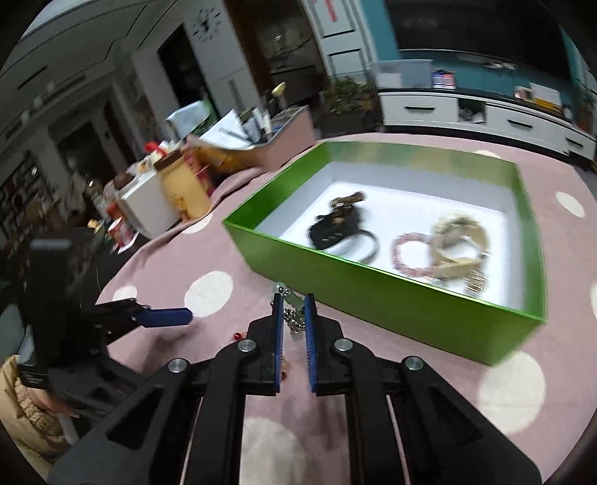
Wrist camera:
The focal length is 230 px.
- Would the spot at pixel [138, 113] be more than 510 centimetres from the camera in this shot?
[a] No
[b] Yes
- a
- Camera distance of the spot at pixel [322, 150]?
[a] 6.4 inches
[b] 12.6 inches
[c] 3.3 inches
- b
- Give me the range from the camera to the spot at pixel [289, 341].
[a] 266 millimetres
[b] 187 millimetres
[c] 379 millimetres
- b
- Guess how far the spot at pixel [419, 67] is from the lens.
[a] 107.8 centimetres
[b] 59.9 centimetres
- a
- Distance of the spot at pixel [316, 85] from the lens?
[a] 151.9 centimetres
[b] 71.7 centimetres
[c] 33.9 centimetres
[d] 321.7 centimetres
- d
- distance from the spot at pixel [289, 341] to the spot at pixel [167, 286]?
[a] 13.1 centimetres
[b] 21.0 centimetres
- b
